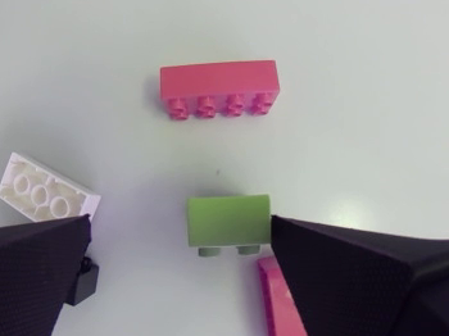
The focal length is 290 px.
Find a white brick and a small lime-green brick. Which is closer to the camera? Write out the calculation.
White brick: pixel (46, 189), depth: about 16.0 cm
Small lime-green brick: pixel (231, 221), depth: about 10.6 cm
Compare the depths: 10.6 < 16.0
Closer to the camera: small lime-green brick
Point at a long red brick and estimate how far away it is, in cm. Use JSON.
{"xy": [221, 89], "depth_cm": 14.9}
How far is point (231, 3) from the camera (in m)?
0.192
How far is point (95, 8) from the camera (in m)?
0.204
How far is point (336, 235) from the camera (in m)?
0.070
